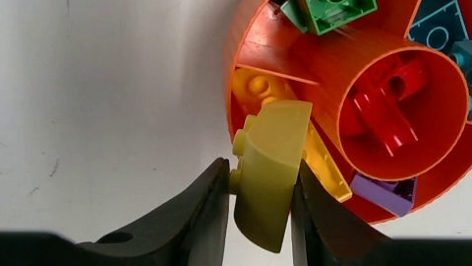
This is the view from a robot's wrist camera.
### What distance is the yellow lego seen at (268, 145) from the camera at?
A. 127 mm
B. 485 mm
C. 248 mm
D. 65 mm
A

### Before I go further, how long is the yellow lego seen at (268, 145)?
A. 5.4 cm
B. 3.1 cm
A

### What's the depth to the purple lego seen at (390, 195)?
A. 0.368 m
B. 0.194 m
B

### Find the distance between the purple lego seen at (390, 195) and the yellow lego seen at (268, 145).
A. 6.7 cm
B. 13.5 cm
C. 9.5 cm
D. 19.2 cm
C

